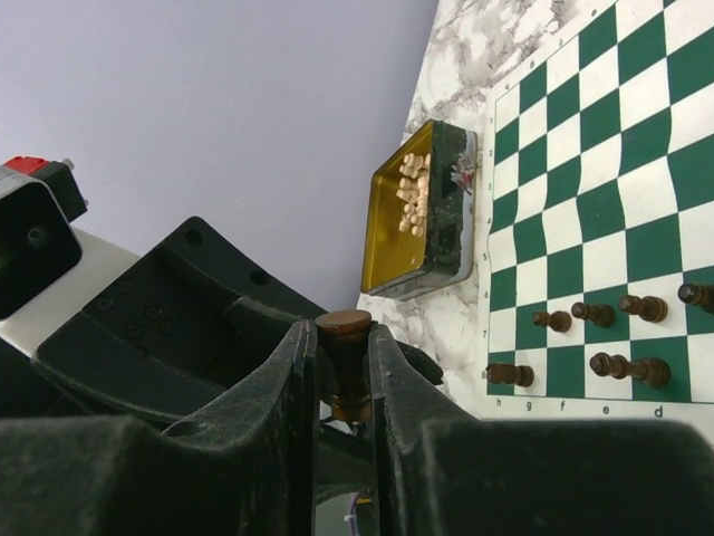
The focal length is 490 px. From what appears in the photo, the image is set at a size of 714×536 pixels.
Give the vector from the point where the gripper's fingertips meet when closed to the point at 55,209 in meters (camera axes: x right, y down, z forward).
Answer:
(-0.110, -0.042, 0.032)

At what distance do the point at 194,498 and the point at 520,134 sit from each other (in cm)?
46.8

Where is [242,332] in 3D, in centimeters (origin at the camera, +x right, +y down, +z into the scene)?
(-4.7, 2.6, 19.9)

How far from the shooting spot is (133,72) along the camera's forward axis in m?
0.667

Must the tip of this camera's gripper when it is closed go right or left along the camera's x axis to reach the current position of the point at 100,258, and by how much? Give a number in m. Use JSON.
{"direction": "left", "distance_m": 0.102}

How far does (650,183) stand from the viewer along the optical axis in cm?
30.8

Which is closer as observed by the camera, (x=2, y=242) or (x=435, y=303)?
(x=2, y=242)

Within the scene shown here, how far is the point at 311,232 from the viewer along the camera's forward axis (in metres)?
0.794

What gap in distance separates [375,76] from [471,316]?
45.8 cm

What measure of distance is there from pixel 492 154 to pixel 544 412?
259 mm

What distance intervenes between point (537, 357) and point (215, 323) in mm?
269

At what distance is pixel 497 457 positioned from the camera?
1.27 inches

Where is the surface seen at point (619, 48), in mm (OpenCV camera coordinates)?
(195, -163, 354)

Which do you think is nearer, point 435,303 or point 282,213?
point 435,303

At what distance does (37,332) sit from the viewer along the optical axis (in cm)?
17.7

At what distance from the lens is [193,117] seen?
70.2cm

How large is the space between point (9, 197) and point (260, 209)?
60.1 centimetres

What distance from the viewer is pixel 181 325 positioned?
0.642ft

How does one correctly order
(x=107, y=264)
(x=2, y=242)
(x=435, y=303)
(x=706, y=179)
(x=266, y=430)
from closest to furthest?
1. (x=266, y=430)
2. (x=2, y=242)
3. (x=107, y=264)
4. (x=706, y=179)
5. (x=435, y=303)

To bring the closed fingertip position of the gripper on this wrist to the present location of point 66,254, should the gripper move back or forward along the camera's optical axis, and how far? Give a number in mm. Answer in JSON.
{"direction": "forward", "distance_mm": 41}

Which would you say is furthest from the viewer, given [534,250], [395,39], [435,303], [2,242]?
[395,39]

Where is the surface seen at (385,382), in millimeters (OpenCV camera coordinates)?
(6, 22, 94)

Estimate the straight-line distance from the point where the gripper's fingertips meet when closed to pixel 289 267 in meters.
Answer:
0.659

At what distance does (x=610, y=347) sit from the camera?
12.35 inches

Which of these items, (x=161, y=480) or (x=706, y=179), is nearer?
(x=161, y=480)

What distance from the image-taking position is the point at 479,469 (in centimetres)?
3.2

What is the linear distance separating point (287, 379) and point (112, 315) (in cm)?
11.5
